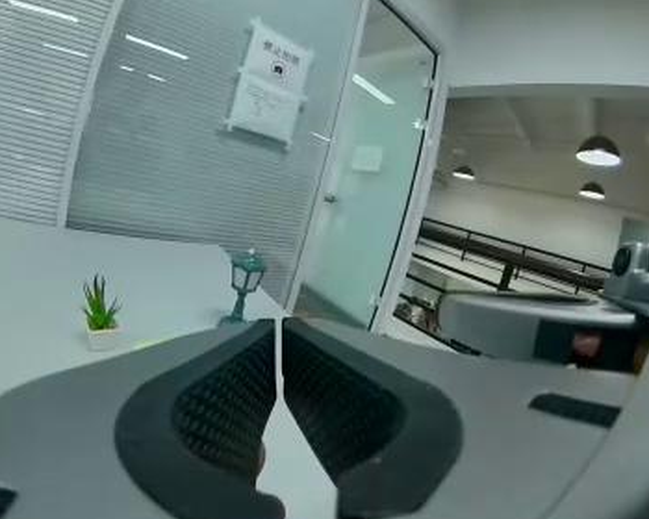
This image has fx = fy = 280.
1. Would you say the spot at (x=165, y=202) is behind the spot at (x=468, y=191), depth-wise, from the camera's view?
[A] No
[B] Yes
A
2. Can you see whether the spot at (x=214, y=388) or the spot at (x=203, y=325) is farther from the camera?
[A] the spot at (x=203, y=325)
[B] the spot at (x=214, y=388)
A
3. How much extra distance from the camera does the spot at (x=321, y=284) have compared with the spot at (x=47, y=329)?
[A] 474.3 cm
[B] 99.5 cm
[C] 217.3 cm
[D] 45.6 cm
C
4. The spot at (x=484, y=201) is how far from the camera?
[A] 279.3 cm
[B] 542.8 cm
B
5. Distance of the spot at (x=203, y=325) relative to the spot at (x=47, y=329)?
[A] 30.2 cm
[B] 15.5 cm
[C] 115.2 cm
[D] 59.0 cm
A
